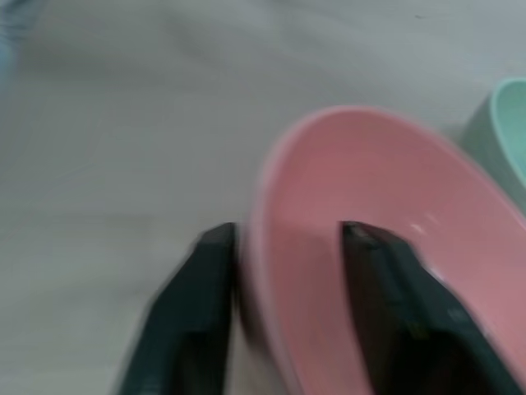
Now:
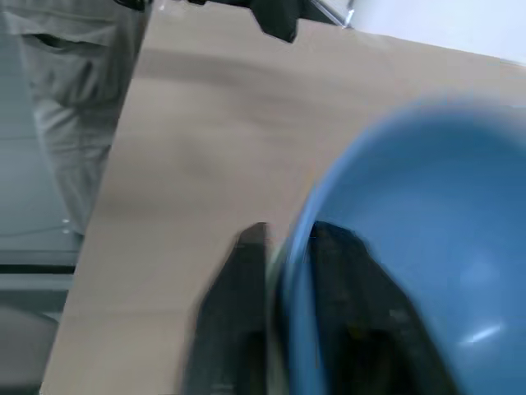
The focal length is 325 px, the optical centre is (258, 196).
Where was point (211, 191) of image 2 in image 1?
[195, 73]
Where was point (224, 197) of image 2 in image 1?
[213, 83]
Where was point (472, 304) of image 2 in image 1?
out of view
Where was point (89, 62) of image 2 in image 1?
out of view
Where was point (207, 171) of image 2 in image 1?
[191, 47]
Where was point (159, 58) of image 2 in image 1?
out of view
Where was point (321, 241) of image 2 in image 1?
on the gripper
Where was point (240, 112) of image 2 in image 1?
out of view
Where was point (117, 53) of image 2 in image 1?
out of view
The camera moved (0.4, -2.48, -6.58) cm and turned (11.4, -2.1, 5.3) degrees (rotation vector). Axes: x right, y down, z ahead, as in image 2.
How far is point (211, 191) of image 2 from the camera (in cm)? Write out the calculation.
Match in image 1: (195, 73)
Lens distortion: small
With the camera's turn undone = (195, 73) rotated by (-11.4, 2.1, -5.3) degrees = (203, 148)
Parallax in y = 148 - 191 = -43 px
Pixels from centre = 148 - 196 = -48 px
Depth = (focal length · move down - pixels from centre · move ahead) / parallax = (325 · (-2.48) - (-48) · (-6.58)) / (-43) = (-806 - 315.84) / (-43) = -1121.84 / (-43) = 26.1 cm
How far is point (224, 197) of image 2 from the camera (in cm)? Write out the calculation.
Match in image 1: (213, 83)
Lens distortion: small
With the camera's turn undone = (213, 83) rotated by (-11.4, 2.1, -5.3) degrees = (220, 156)
Parallax in y = 156 - 197 = -41 px
Pixels from centre = 156 - 196 = -40 px
Depth = (focal length · move down - pixels from centre · move ahead) / parallax = (325 · (-2.48) - (-40) · (-6.58)) / (-41) = (-806 - 263.2) / (-41) = -1069.2 / (-41) = 26.1 cm
